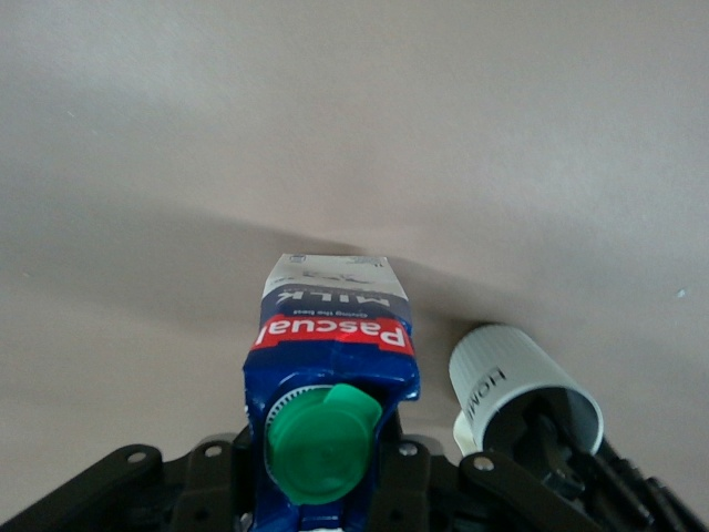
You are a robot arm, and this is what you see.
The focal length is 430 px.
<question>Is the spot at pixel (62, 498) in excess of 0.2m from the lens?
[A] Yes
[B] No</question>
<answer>B</answer>
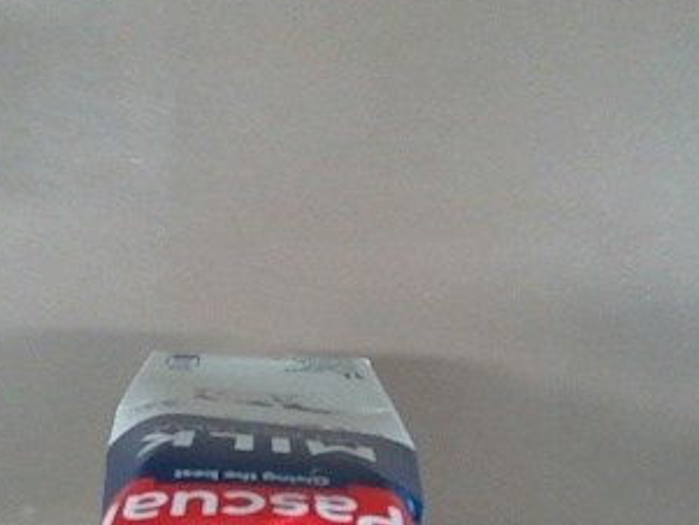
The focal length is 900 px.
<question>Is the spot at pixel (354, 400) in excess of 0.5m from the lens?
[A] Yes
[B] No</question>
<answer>B</answer>
